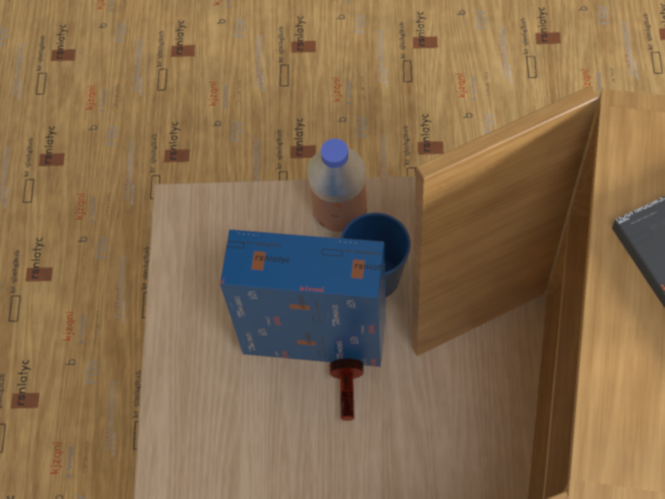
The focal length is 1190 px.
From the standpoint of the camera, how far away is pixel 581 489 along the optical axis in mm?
863

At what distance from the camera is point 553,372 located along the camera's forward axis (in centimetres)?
132.3

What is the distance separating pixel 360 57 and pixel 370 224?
43.37 inches

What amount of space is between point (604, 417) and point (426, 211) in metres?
0.250

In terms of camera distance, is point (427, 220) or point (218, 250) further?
point (218, 250)

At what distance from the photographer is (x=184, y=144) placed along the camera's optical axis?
2327 mm

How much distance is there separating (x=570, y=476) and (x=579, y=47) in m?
1.645

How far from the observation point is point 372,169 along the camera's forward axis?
2282 millimetres

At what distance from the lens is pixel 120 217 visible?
226.3cm

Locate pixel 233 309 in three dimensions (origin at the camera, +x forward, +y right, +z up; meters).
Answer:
(1.247, -0.103, -0.063)

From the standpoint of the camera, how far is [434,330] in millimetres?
1307

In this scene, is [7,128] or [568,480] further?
[7,128]

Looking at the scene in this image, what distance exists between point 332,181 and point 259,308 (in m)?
0.180

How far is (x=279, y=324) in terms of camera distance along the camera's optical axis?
127.0 cm

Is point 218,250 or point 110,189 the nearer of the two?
point 218,250

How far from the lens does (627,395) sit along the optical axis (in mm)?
893

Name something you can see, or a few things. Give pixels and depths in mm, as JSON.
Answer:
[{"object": "bolt", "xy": [347, 383], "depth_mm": 1318}, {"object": "box", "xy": [306, 296], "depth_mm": 1193}]

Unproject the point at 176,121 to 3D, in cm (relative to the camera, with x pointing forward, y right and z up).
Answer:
(235.0, -30.7, 25.2)
